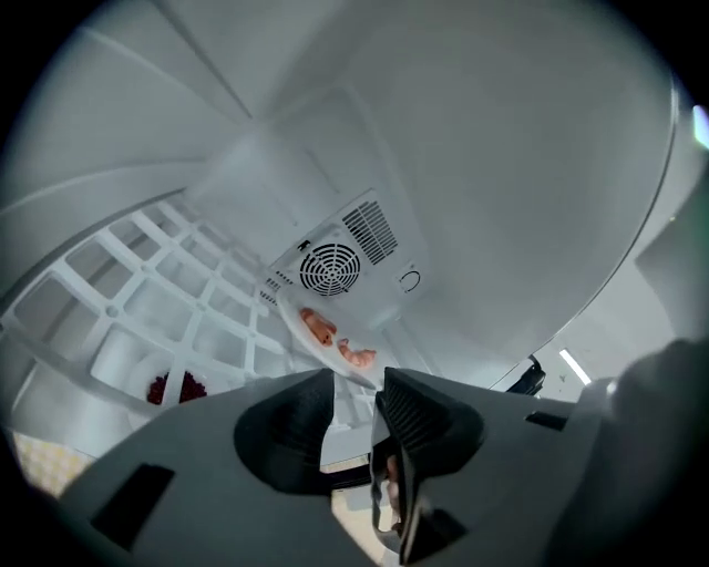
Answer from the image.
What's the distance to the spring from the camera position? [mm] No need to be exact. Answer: I can't answer that: there isn't a spring in the photo.
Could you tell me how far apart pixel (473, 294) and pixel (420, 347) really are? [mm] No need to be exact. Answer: 129 mm.
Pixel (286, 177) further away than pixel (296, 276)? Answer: No.
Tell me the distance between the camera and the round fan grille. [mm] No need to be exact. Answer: 207 mm.
